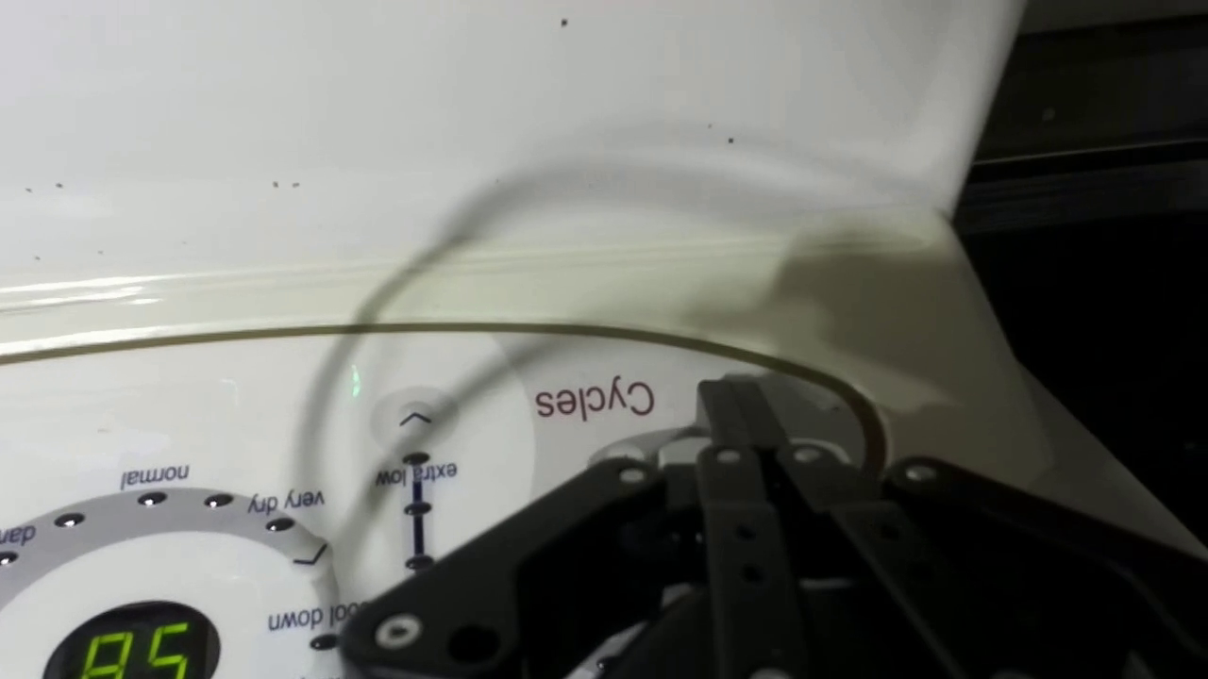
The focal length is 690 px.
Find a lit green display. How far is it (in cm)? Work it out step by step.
Location: (136, 651)
Opposite edges: (63, 639), (217, 639)
Apparent span = 217 - 63 = 154 px
Actual span ≈ 3.2 cm
Depth = focal length · actual span / apparent span = 690 · 3.2 / 154 = 14.3 cm
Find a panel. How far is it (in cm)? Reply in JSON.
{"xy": [454, 363], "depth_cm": 18.3}
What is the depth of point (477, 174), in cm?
19.3
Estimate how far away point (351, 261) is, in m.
0.20
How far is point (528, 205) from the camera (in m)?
0.20
